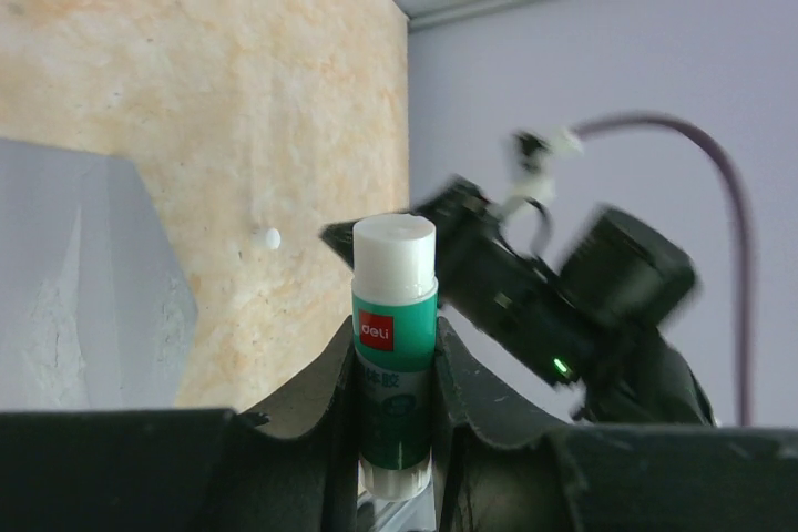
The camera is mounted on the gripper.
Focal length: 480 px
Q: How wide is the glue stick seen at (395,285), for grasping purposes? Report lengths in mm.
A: It measures about 17 millimeters.
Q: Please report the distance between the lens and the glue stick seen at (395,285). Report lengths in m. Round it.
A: Approximately 0.10 meters.
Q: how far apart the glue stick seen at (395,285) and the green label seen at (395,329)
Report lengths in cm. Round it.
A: ~1 centimeter
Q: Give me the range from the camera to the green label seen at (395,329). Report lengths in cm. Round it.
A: 10 centimeters from the camera.
